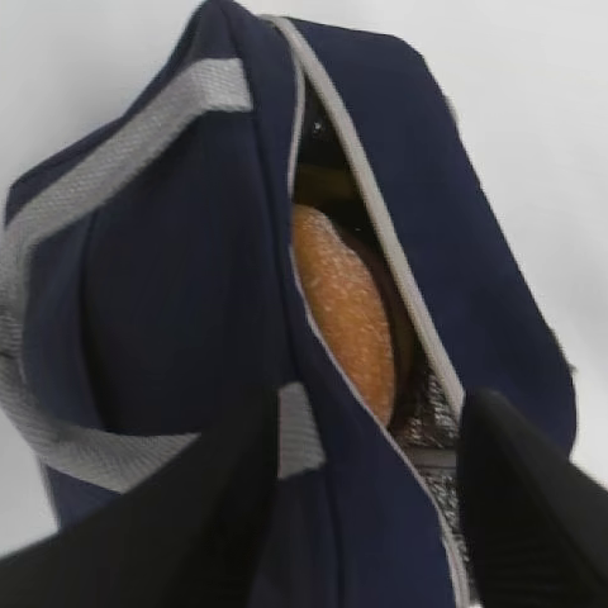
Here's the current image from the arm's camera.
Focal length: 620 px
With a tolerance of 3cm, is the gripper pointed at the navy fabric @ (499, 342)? no
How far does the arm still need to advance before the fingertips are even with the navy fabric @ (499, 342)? Still 11.0cm.
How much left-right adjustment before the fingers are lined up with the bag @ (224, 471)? 2.1cm left, roughly.
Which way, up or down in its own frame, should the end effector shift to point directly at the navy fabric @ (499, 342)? Go down.
